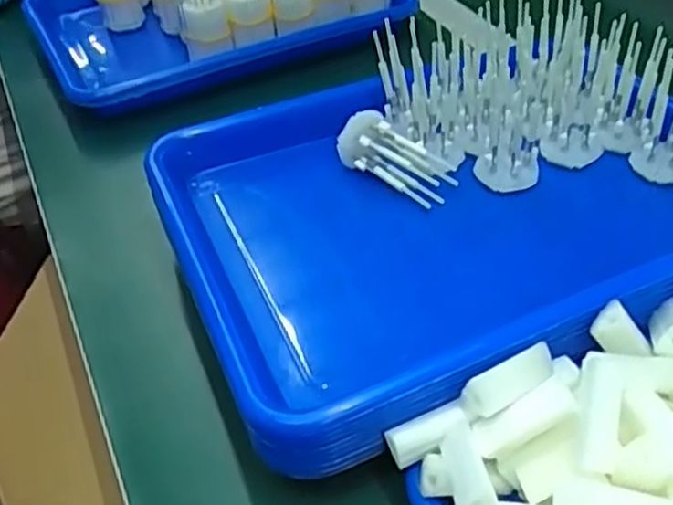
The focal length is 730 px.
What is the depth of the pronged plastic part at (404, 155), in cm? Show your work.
Edges: (342, 128), (444, 203)
Physical span: about 7.9 cm
Span in pixels = sqrt((444 - 342)^2 + (203 - 128)^2) = 127 px
Depth = focal length * physical span / span in pixels = 730 * 7.9 / 127 = 45.4 cm
